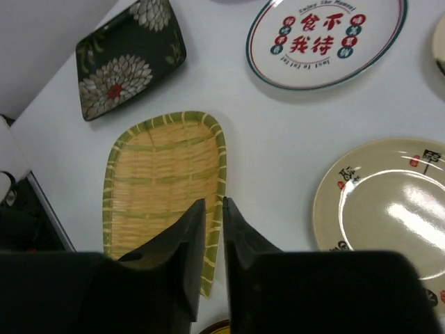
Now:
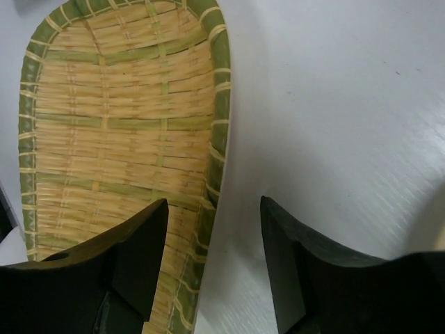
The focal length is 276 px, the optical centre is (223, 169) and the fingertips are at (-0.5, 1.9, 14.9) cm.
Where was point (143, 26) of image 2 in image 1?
[179, 132]
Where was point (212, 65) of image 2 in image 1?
[216, 146]
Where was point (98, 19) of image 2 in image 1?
[155, 129]
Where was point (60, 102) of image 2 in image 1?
[128, 172]
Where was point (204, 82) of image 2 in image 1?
[212, 154]
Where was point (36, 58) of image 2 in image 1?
[118, 149]
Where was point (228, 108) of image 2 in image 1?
[225, 161]
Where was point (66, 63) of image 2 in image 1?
[133, 151]
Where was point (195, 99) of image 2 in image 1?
[207, 162]
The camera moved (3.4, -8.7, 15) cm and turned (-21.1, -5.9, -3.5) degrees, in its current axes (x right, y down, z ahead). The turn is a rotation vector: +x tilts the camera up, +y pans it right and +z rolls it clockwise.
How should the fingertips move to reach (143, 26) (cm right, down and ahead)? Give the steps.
In image 1: (179, 132)
Lens distortion: small
Without the rotation = (179, 132) rotated by (21.1, 5.9, 3.5) degrees = (210, 17)
Parallax in x = 210 − 143 = 67 px
Pixels from centre = 210 − 223 = -13 px
Depth = (focal length × move right − pixels from centre × move ahead) / parallax = (276 × 3.4 − (-13) × 15) / 67 = (938.4 − (-195)) / 67 = 1133.4 / 67 = 16.9 cm
Right of the camera ≈ -5.0 cm
Down from the camera ≈ -8.9 cm
From the fingertips = (right, down, depth) − fingertips = (-5.0, -8.9, 16.9) − (-0.5, 1.9, 14.9) = (-4.5, -10.8, 2.0) cm
Would closing now pinch that exact spot? no
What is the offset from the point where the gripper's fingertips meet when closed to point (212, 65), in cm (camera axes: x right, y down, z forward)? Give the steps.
In image 1: (216, 146)
Lens distortion: small
Without the rotation = (216, 146) rotated by (21.1, 5.9, 3.5) degrees = (251, 35)
Parallax in x = 251 − 212 = 39 px
Pixels from centre = 251 − 223 = 28 px
Depth = (focal length × move right − pixels from centre × move ahead) / parallax = (276 × 3.4 − 28 × 15) / 39 = (938.4 − 420) / 39 = 518.4 / 39 = 13.3 cm
Right of the camera = (x − centre x) × depth / focal length = (212 − 223) × 13.3 / 276 = -0.5 cm
Down from the camera = (y − centre y) × depth / focal length = (65 − 169) × 13.3 / 276 = -5.0 cm
From the fingertips = (right, down, depth) − fingertips = (-0.5, -5.0, 13.3) − (-0.5, 1.9, 14.9) = (0.0, -6.9, -1.6) cm
Would closing now pinch that exact spot? no
